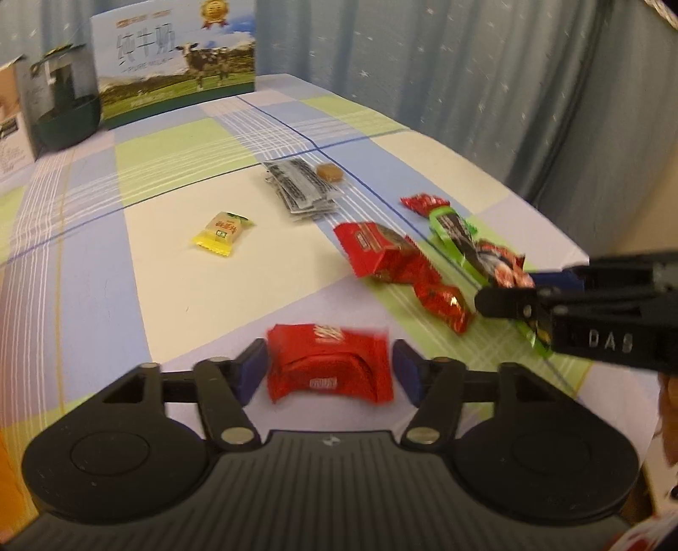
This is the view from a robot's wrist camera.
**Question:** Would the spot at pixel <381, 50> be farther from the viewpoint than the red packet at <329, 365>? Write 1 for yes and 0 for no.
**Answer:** 1

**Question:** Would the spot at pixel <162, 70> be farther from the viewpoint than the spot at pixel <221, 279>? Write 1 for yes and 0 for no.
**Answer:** 1

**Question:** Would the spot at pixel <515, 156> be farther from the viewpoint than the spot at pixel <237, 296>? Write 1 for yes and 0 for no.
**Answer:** 1

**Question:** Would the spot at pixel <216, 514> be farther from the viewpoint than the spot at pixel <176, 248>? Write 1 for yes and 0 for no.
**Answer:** 0

